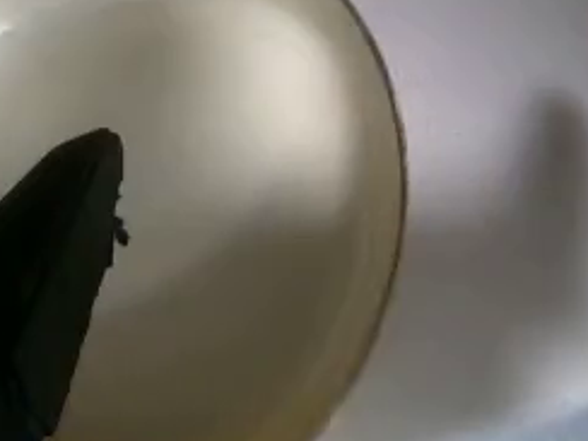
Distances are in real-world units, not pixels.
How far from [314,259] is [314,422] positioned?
0.037 metres

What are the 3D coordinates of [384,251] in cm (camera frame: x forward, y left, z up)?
(18.2, -2.1, -0.7)

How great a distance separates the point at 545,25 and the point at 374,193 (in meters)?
0.058

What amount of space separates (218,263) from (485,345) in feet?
0.211

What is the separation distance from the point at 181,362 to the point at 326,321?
0.116 ft

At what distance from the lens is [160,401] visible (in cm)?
19.0

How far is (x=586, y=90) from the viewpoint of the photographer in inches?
7.02

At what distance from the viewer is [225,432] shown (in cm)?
18.8

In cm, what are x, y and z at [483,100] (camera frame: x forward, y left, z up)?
(18.2, -4.5, 2.9)

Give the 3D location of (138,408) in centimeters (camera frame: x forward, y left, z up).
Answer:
(19.1, 3.6, -4.3)

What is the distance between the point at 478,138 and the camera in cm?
18.1

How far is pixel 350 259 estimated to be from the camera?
18.3cm

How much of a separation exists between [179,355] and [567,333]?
0.089 meters

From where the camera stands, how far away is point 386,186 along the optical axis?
0.181m

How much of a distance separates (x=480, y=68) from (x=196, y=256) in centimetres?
8.1

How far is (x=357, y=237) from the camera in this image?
18.3 cm

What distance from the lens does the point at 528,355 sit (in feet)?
0.567

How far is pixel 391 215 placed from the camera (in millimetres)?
181
